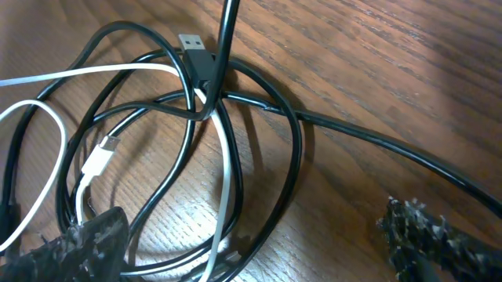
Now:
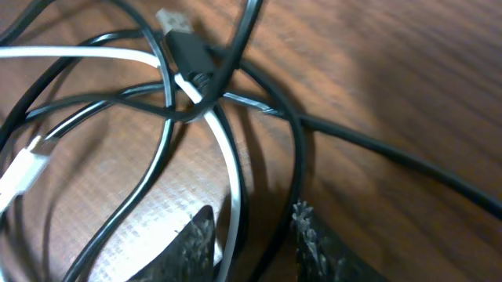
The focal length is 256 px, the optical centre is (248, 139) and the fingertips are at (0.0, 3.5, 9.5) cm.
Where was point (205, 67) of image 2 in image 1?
[210, 76]
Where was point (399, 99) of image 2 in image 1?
[382, 91]
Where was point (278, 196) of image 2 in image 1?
[278, 178]
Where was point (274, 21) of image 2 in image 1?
[275, 31]
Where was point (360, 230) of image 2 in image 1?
[347, 203]
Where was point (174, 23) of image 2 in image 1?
[191, 42]
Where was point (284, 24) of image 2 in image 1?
[281, 33]
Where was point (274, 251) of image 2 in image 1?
[275, 221]
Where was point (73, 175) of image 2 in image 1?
[127, 164]
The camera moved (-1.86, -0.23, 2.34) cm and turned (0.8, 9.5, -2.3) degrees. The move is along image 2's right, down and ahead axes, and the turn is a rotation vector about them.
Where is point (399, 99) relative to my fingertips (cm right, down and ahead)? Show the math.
Same point in image 1: (382, 91)
Lens distortion: small
With the camera's turn undone = (382, 91) rotated by (-0.8, -9.5, 2.3) degrees = (333, 102)
Parallax in x = 333 - 399 = -66 px
Pixels from centre = 333 - 248 = 85 px
Depth = (focal length · move right - pixels from centre · move ahead) / parallax = (256 · (-1.86) - 85 · 2.34) / (-66) = (-476.16 - 198.9) / (-66) = -675.06 / (-66) = 10.2 cm
Right of the camera = (x - centre x) · depth / focal length = (399 - 248) · 10.2 / 256 = 6.0 cm
Down from the camera = (y - centre y) · depth / focal length = (99 - 139) · 10.2 / 256 = -1.6 cm
From the fingertips = (right, down, depth) - fingertips = (6.0, -1.6, 10.2) - (0.0, 3.5, 9.5) = (6.0, -5.1, 0.7) cm
Would the fingertips close on that exact spot? no
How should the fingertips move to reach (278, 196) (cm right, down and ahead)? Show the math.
Same point in image 1: (278, 178)
Lens distortion: small
With the camera's turn undone = (278, 178) rotated by (-0.8, -9.5, 2.3) degrees = (234, 182)
Parallax in x = 234 - 278 = -44 px
Pixels from centre = 234 - 248 = -14 px
Depth = (focal length · move right - pixels from centre · move ahead) / parallax = (256 · (-1.86) - (-14) · 2.34) / (-44) = (-476.16 - (-32.76)) / (-44) = -443.4 / (-44) = 10.1 cm
Right of the camera = (x - centre x) · depth / focal length = (278 - 248) · 10.1 / 256 = 1.2 cm
Down from the camera = (y - centre y) · depth / focal length = (196 - 139) · 10.1 / 256 = 2.2 cm
From the fingertips = (right, down, depth) - fingertips = (1.2, 2.2, 10.1) - (0.0, 3.5, 9.5) = (1.2, -1.3, 0.6) cm
Would the fingertips close on that exact spot? maybe
